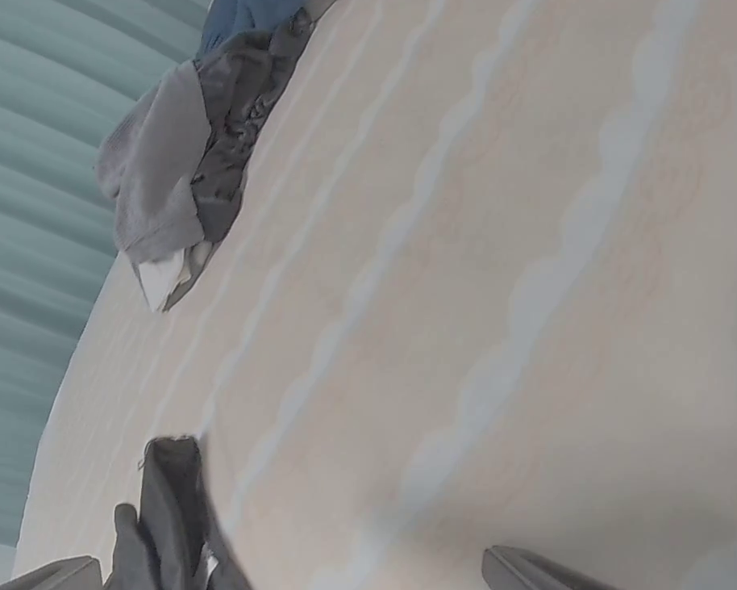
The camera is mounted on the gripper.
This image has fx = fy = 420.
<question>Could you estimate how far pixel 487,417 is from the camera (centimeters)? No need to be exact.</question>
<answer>~11 cm</answer>
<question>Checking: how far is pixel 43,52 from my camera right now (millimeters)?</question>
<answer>~1063 mm</answer>
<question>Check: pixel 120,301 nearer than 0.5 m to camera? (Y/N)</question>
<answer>N</answer>
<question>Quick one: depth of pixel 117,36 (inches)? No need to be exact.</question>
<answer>~47 in</answer>
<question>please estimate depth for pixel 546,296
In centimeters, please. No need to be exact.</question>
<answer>~12 cm</answer>
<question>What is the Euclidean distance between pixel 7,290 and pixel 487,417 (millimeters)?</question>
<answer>~1860 mm</answer>
